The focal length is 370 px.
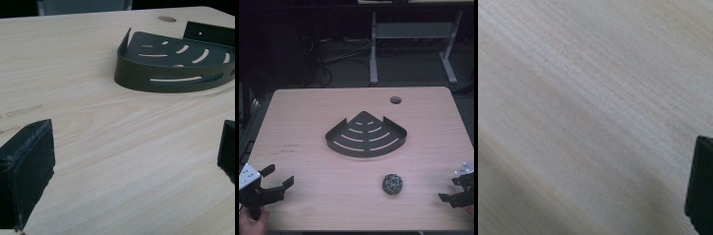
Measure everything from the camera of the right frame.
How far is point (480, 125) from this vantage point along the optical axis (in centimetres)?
12.1

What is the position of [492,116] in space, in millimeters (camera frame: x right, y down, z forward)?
(-35, 0, 122)

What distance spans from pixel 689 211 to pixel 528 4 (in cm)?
8.9

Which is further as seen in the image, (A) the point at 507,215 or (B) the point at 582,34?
(B) the point at 582,34

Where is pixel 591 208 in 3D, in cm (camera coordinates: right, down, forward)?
(-0.2, 2.9, 11.7)

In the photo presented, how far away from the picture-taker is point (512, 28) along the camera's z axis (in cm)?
13.2

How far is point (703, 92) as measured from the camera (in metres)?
0.132

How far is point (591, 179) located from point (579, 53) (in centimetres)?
4.4

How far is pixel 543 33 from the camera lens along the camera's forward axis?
0.436 ft

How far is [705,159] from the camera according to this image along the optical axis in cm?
9.4

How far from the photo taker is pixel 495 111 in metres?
0.123

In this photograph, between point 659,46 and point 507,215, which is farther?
point 659,46

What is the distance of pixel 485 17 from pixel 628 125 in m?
0.064

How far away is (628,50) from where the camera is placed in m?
0.134

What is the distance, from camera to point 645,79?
0.132m

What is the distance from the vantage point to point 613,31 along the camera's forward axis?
0.444ft

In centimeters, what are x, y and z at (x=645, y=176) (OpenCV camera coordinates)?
(1.5, 1.9, 12.3)

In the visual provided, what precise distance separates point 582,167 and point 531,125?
0.072 feet

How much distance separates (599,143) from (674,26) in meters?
0.050
